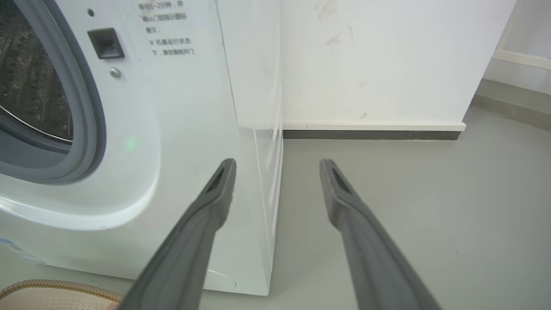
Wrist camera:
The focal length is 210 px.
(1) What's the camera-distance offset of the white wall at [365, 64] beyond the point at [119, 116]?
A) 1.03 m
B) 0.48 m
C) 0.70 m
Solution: B
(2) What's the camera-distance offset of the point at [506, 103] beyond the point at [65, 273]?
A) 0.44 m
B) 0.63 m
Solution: A
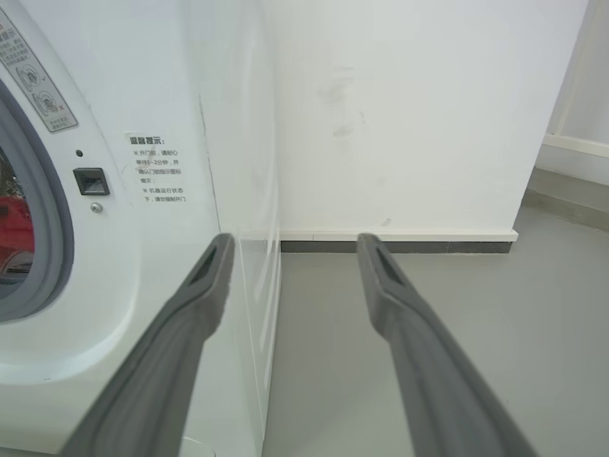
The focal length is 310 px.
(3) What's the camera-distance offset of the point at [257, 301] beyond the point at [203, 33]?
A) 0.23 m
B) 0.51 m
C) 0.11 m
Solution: A
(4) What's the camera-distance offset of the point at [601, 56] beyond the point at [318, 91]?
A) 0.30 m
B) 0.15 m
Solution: A
